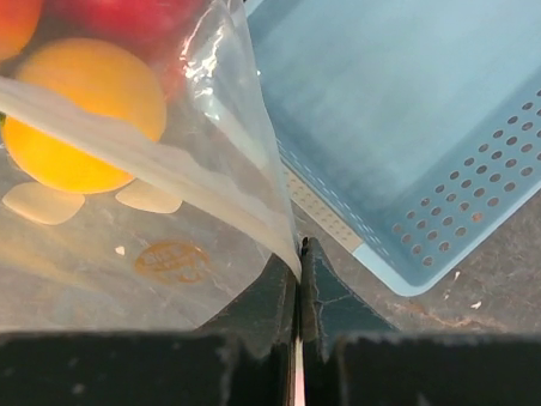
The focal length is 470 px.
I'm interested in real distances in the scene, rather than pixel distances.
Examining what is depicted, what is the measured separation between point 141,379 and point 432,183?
0.350m

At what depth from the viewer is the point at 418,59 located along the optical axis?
325 mm

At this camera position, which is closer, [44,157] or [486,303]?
[44,157]

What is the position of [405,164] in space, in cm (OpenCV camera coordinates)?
(10.5, -3.0, 35.6)

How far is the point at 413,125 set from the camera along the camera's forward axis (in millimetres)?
344

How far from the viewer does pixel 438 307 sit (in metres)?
0.426

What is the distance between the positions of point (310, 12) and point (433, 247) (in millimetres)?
179

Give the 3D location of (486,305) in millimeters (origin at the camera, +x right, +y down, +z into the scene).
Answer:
(209, 100, 438)

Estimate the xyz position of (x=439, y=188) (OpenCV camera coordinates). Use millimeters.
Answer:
(129, -11, 348)

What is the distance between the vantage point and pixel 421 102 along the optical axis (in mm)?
338

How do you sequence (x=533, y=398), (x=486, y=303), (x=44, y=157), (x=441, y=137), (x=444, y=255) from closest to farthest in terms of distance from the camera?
(x=533, y=398) < (x=44, y=157) < (x=444, y=255) < (x=441, y=137) < (x=486, y=303)

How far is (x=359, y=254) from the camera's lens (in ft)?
0.928

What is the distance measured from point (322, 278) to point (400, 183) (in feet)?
0.895

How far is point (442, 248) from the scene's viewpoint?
0.314m

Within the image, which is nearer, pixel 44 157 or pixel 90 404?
pixel 90 404

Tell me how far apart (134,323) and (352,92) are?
0.238 m

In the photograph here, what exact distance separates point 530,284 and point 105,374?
489 mm

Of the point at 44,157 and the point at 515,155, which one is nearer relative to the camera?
the point at 44,157

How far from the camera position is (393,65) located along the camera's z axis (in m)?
0.323

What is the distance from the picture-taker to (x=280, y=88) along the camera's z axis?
0.315m

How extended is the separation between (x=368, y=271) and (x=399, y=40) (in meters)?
0.188

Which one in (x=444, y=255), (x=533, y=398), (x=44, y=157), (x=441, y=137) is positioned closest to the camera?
(x=533, y=398)

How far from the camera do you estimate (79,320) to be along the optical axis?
35.4 cm
